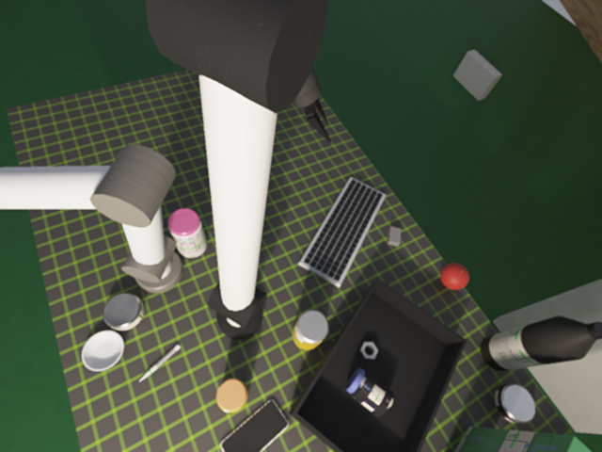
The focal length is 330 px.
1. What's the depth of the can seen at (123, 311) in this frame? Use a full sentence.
From where the picture was taken, the can seen at (123, 311) is about 79.0 centimeters away.
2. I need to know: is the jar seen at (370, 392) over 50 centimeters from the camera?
yes
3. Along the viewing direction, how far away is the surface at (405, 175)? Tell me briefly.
The surface at (405, 175) is at a depth of 235.8 centimeters.
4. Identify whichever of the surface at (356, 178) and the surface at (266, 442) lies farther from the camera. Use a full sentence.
Measured from the camera, the farther of the surface at (356, 178) and the surface at (266, 442) is the surface at (356, 178).
